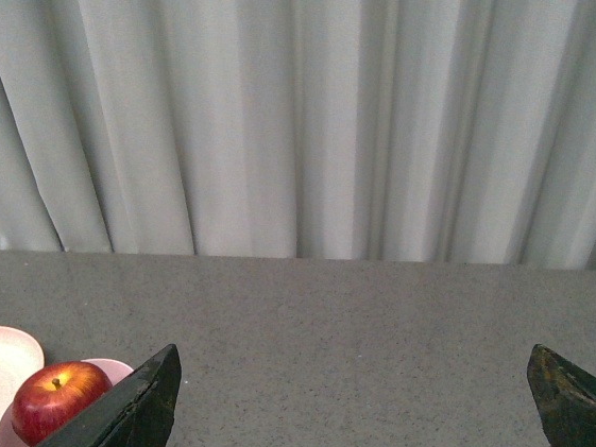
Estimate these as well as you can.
How far is the apple at (56, 400) beyond where the jaws currently end, along the gripper axis?
[A] 16.4cm
[B] 27.5cm
[C] 9.7cm

A

My camera shows the apple at (56, 400); should I move up or down in this frame to point straight at it?
[A] down
[B] up

A

Which way must you shift to be aligned with the apple at (56, 400): left or right?
[A] left
[B] right

A

